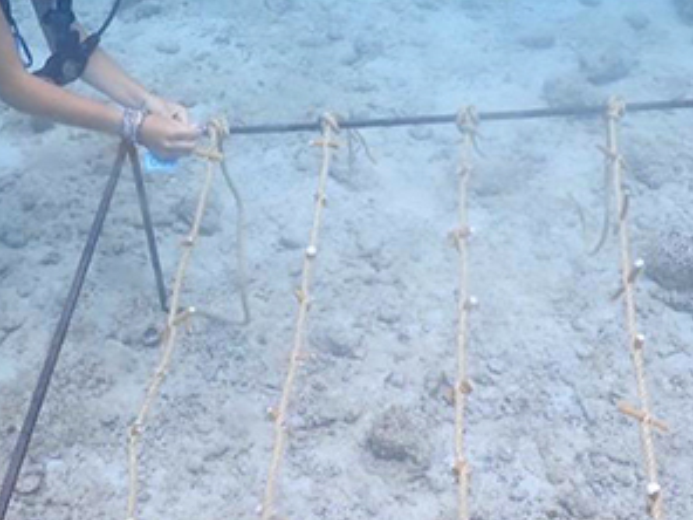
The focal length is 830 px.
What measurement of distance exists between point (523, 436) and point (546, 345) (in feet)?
2.41

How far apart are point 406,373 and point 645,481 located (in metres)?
1.38

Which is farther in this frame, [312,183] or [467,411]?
[312,183]

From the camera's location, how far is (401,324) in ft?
17.6

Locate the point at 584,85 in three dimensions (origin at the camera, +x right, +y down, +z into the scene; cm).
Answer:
(224, -166, 794)

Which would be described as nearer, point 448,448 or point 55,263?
point 448,448

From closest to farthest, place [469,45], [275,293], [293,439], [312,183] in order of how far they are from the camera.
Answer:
1. [293,439]
2. [275,293]
3. [312,183]
4. [469,45]

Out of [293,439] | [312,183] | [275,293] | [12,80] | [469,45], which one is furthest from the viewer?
[469,45]

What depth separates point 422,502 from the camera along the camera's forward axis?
14.5 ft

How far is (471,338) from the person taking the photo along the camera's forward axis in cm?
529

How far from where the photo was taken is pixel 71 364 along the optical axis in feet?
16.3

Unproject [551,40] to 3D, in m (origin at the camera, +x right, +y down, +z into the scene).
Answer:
(2.15, -2.32, 8.79)

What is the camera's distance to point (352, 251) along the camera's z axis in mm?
5911

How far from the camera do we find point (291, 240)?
6.04m

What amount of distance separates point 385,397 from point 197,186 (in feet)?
8.28

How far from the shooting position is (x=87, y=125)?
4018mm

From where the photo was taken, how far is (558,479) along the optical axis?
14.8 feet

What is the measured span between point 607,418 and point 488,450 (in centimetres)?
73

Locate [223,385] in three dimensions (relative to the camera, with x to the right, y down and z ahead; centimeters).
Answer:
(-74, 74, 493)

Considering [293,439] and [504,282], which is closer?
[293,439]

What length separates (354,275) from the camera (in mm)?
5709

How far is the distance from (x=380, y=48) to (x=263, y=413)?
16.2 feet

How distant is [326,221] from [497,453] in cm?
224
